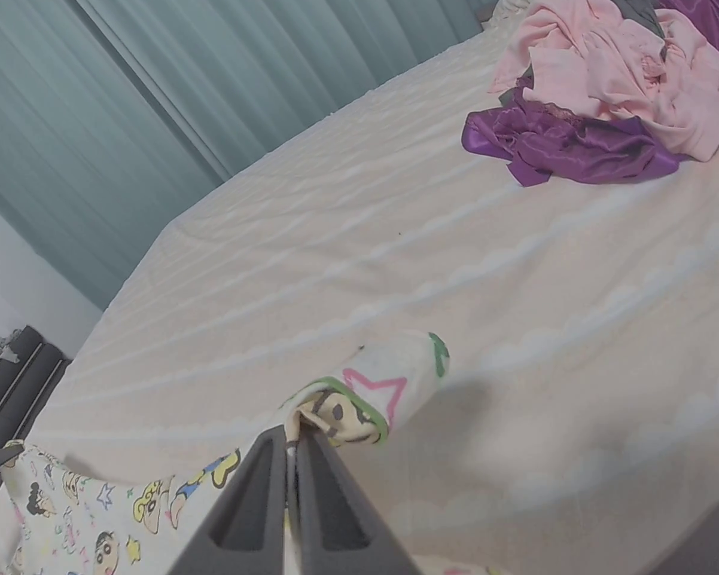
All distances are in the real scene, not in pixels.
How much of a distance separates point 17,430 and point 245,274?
1.937m

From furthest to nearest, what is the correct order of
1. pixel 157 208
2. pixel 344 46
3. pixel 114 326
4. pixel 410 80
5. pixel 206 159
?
pixel 157 208
pixel 206 159
pixel 344 46
pixel 410 80
pixel 114 326

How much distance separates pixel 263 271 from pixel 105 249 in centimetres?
192.5

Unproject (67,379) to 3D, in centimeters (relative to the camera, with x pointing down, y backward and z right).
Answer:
(23.9, -50.8, -67.8)

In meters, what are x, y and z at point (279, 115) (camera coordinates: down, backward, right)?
(-0.780, -1.230, -0.335)

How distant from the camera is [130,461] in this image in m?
0.242

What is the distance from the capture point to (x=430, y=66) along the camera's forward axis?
0.792m

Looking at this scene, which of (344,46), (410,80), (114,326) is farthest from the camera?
(344,46)

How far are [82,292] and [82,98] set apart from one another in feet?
4.705

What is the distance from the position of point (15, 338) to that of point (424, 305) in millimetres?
2325

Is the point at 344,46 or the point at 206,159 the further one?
the point at 206,159

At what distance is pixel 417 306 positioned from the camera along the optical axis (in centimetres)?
23.6

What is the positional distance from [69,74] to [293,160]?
4.600ft

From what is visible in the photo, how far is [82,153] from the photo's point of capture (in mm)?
1141

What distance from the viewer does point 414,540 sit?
0.129m

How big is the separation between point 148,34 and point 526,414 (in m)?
1.672

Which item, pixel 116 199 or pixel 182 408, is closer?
pixel 182 408

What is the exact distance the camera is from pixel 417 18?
1.061 meters

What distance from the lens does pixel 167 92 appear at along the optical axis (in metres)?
1.052

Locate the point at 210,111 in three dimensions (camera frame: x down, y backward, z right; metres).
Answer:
(-0.810, -1.155, -0.644)

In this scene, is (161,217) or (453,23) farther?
(161,217)

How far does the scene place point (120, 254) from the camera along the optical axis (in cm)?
160.0

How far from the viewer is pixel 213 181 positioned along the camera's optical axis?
1393 millimetres
